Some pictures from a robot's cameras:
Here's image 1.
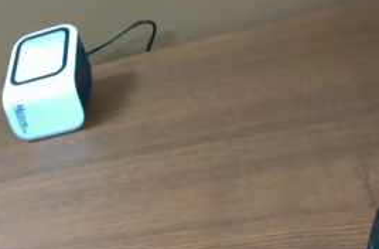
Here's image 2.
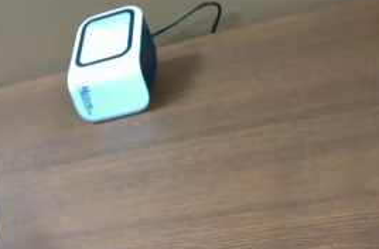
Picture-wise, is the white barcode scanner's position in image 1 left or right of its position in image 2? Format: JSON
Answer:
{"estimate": "left"}
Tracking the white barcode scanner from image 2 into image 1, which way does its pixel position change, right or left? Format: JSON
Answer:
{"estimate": "left"}
